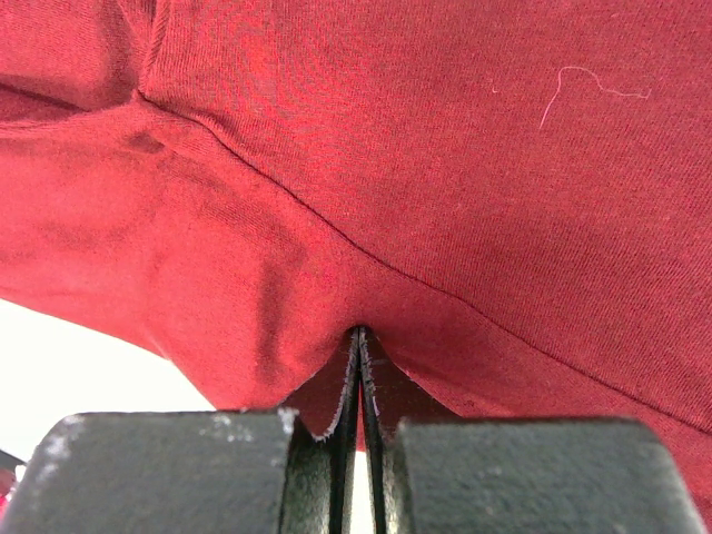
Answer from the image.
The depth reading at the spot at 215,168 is 13 centimeters.
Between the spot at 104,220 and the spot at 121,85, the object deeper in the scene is the spot at 104,220.
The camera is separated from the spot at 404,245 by 12 centimeters.
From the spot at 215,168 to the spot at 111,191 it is 5 centimeters.
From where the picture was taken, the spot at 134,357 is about 20 centimeters away.
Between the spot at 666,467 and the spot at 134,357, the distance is 21 centimeters.
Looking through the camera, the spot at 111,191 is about 15 centimeters away.
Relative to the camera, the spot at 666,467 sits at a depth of 3 centimeters.
